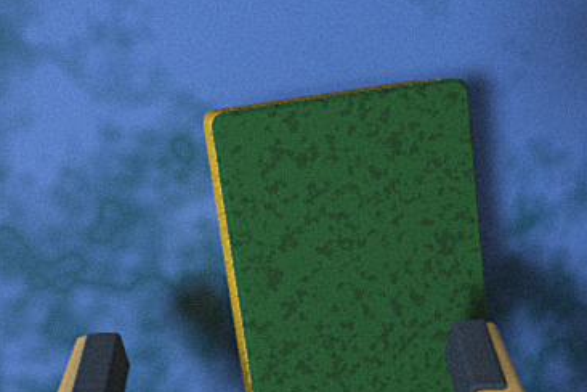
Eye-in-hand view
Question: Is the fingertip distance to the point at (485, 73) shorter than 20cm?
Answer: Yes

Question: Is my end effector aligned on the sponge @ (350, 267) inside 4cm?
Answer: Yes

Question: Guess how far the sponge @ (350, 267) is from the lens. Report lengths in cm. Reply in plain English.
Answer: Roughly 14.4cm.

